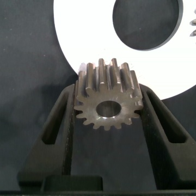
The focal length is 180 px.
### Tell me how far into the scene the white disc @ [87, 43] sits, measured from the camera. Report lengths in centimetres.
13.3 centimetres.

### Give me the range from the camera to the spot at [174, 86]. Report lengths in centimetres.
14.7 centimetres.

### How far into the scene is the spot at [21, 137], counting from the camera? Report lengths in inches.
7.0 inches.

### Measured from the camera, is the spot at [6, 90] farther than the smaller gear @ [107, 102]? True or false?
True.

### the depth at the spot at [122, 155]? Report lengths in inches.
7.3 inches.

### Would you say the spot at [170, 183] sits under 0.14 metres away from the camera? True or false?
True.

